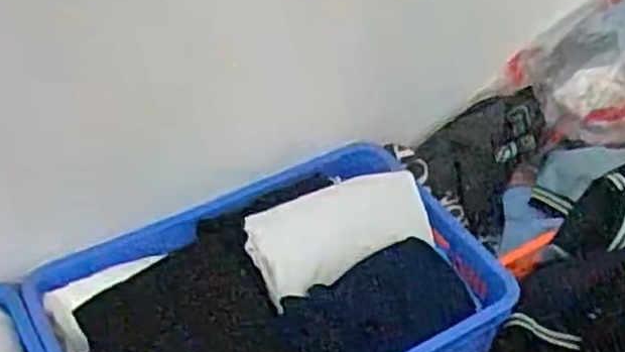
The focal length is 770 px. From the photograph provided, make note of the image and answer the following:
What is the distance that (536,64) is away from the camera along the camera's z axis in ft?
4.64

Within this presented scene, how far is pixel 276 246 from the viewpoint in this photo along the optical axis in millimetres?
1113

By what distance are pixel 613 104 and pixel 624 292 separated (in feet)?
1.21

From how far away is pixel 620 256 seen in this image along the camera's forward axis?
1.20m

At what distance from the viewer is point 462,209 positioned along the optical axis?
53.98 inches

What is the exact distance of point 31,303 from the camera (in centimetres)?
106.7

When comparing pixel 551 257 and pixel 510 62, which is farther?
pixel 510 62

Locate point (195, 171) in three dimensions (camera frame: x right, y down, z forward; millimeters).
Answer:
(-166, -5, 1107)

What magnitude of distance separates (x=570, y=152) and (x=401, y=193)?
400mm

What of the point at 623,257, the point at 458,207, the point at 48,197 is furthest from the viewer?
the point at 458,207

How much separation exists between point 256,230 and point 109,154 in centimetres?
23.8

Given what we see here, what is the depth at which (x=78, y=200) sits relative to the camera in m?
1.07

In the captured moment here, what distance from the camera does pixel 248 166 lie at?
1.14 meters

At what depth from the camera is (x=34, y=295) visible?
3.513ft

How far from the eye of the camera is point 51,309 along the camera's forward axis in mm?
1076

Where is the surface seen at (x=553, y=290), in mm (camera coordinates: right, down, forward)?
(390, 185, 1229)

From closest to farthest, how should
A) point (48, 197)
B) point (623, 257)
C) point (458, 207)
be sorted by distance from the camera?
point (48, 197) → point (623, 257) → point (458, 207)

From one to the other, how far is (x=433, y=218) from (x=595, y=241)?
262 millimetres

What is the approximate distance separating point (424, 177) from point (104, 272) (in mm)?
576

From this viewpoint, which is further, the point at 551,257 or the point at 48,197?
the point at 551,257

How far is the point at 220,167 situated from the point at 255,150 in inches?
2.23

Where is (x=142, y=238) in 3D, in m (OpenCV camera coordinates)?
(-0.251, 0.093, 1.149)
